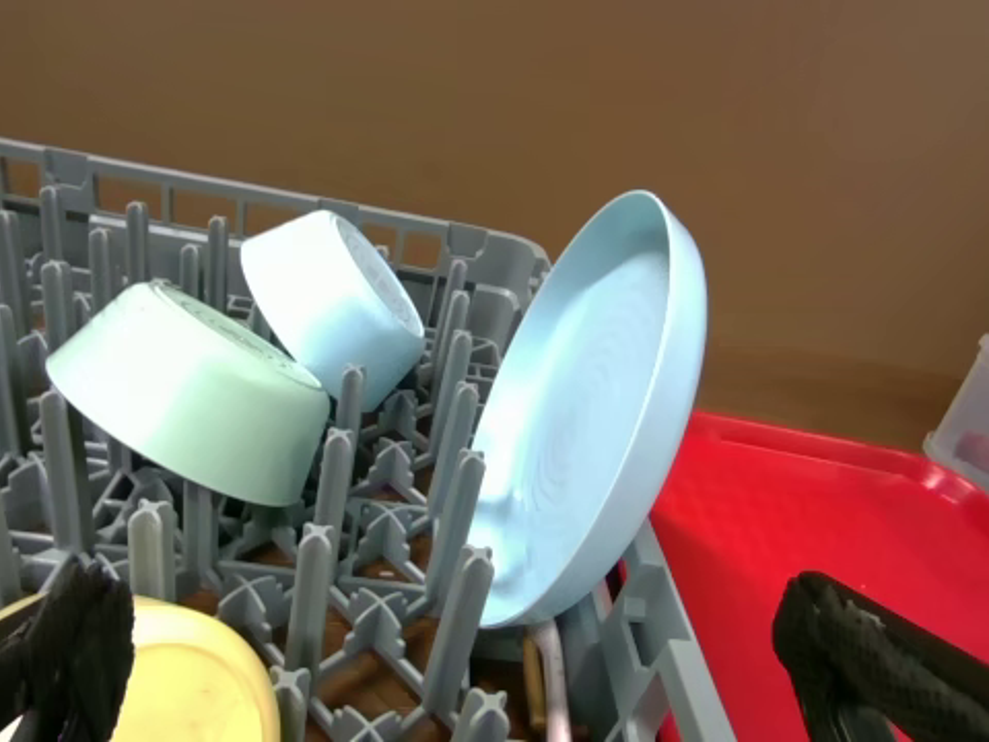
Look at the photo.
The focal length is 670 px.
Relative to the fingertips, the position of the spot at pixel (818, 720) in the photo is lower.
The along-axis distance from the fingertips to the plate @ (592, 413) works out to 7.4 in.
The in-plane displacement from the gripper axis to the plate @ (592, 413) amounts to 2.3 in to the right and 2.9 in down.
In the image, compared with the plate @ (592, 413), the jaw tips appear lower.
